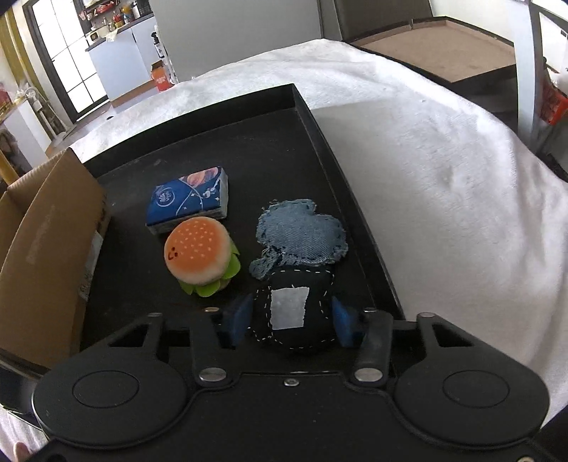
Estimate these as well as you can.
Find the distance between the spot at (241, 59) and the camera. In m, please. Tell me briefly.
Depth: 1.167 meters.
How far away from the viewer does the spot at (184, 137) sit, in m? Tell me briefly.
Its depth is about 0.286 meters.
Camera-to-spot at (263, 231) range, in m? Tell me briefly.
Estimated at 0.172 meters.
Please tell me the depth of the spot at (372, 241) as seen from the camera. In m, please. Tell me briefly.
The camera is 0.134 meters from the spot at (372, 241).
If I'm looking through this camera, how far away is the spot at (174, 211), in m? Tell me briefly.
0.188 meters, roughly.
